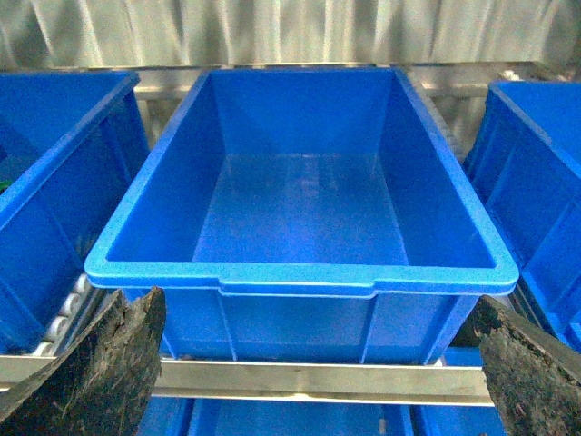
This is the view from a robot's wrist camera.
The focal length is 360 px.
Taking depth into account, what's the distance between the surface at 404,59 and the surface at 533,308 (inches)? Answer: 40.8 in
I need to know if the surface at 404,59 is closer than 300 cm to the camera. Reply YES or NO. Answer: YES
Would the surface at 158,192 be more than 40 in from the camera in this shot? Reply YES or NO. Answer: NO
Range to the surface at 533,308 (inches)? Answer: 17.2 in
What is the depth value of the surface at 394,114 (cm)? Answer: 61.3 cm
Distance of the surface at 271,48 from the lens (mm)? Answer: 1239 mm
